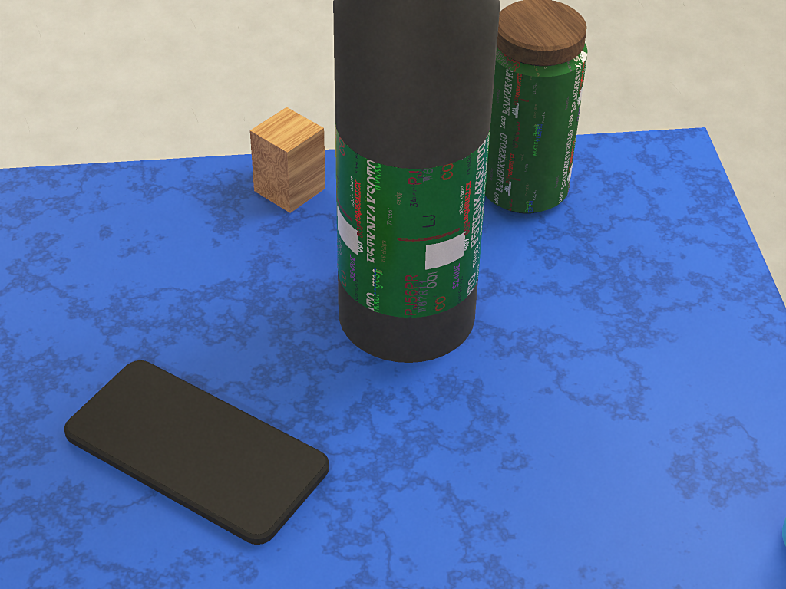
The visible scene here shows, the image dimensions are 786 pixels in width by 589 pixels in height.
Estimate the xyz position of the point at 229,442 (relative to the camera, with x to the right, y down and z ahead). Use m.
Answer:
(-0.095, 0.086, 0.809)

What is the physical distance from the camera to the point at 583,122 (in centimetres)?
256.8

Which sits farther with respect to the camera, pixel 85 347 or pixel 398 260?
pixel 85 347

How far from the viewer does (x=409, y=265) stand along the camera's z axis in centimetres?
81.0

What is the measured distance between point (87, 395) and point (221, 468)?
10.7cm

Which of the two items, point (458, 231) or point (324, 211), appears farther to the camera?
point (324, 211)

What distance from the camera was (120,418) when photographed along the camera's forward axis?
82.1cm

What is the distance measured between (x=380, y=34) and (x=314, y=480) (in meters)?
0.254

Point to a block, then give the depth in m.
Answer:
(288,159), 0.934 m

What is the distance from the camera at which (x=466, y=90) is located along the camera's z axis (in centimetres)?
73.4

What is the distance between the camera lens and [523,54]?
2.878 feet

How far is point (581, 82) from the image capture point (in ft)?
2.975

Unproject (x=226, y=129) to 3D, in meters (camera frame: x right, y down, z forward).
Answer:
(-0.302, -0.299, 2.535)

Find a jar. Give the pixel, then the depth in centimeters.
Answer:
(535, 104), 89.8 centimeters

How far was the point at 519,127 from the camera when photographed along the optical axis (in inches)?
35.96

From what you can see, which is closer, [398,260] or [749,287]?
[398,260]

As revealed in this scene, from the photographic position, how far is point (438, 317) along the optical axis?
0.845 meters

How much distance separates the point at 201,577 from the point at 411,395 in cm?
17.5

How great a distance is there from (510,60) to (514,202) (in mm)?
110
